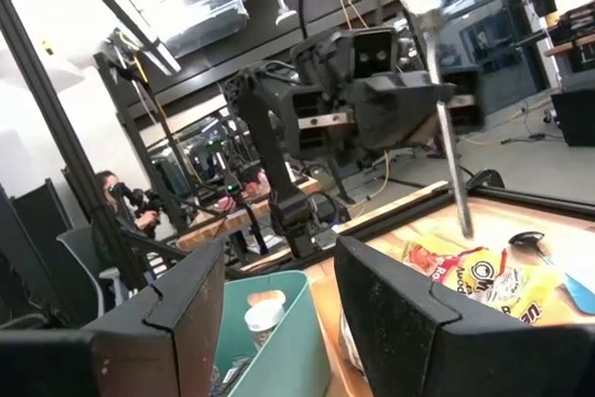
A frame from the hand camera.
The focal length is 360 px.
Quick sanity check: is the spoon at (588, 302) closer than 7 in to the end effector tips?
No.
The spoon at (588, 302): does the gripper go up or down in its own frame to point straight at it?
Down.
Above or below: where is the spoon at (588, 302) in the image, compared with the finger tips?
Below.
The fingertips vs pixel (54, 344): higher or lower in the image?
Higher.
